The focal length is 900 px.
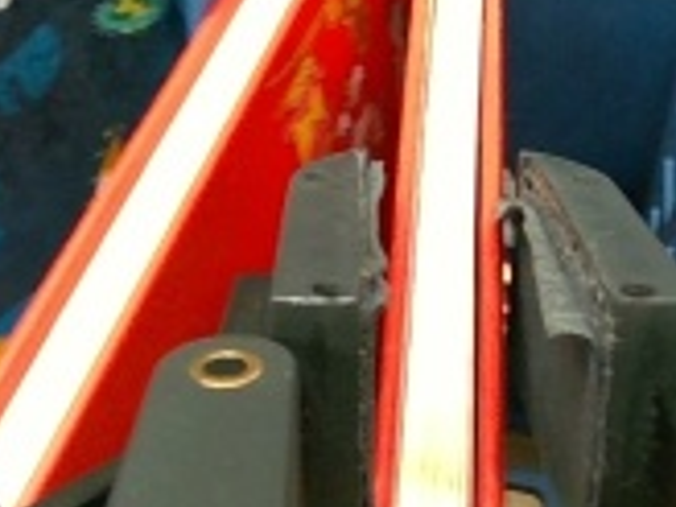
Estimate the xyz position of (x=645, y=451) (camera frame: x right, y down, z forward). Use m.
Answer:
(0.025, 0.016, 0.075)

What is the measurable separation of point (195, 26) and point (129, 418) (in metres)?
0.065

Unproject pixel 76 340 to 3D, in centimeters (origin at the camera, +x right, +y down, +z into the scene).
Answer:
(-2.6, 0.9, 9.3)

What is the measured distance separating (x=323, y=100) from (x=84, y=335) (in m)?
0.061

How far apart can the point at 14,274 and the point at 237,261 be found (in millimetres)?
117

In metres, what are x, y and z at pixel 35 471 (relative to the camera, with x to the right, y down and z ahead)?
(-0.024, 0.017, 0.073)

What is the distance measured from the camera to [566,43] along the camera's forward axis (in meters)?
0.220

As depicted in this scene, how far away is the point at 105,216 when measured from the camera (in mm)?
106

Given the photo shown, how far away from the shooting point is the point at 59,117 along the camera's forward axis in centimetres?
20.7

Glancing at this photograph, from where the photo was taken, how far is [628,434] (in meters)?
0.074

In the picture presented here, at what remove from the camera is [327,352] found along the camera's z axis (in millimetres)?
75

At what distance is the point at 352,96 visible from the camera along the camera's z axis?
16.0cm

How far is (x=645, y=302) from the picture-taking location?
0.069m

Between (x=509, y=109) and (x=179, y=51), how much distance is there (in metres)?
0.093

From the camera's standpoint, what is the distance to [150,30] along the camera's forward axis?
0.771 ft

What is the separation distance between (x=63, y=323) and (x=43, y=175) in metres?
0.120

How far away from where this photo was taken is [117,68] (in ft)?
0.737
